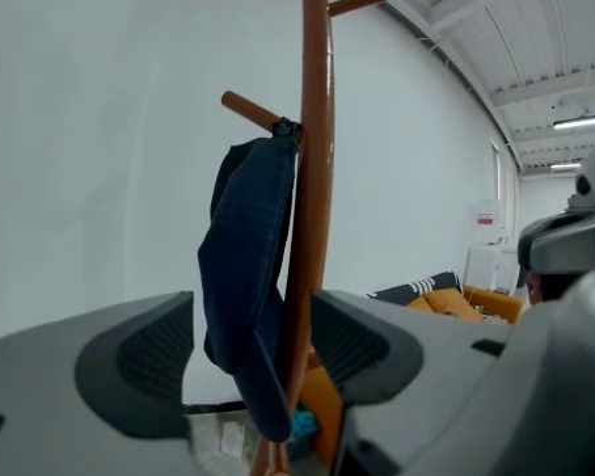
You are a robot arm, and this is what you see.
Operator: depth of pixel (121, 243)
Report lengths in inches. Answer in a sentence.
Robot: Its depth is about 18.8 inches.
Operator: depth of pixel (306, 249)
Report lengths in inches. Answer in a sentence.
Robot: Its depth is about 6.6 inches.
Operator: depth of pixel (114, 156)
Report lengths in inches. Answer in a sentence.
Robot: Its depth is about 16.0 inches.
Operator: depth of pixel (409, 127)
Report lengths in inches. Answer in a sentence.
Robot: Its depth is about 43.2 inches.
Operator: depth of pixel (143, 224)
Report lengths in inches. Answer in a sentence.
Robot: Its depth is about 20.1 inches.
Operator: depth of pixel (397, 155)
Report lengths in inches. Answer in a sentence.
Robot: Its depth is about 41.6 inches.
